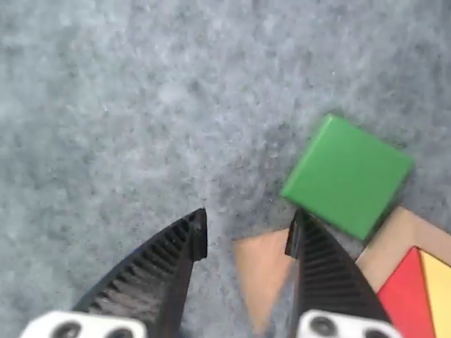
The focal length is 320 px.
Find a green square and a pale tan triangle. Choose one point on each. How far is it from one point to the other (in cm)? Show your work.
Green square: at (347, 179), depth ≈ 11.5 cm
Pale tan triangle: at (263, 263), depth ≈ 13.4 cm
Offset in the image plane ≈ 4.6 cm
Depth offset = 13.4 − 11.5 = 1.9 cm
Distance = √(offset in the image plane² + depth offset²) = √(4.6² + 1.9²) = 5.0 cm
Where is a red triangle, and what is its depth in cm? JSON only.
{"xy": [403, 295], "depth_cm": 12.2}
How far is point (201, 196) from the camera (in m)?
0.131
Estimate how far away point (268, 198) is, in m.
0.129
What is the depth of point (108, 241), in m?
0.140
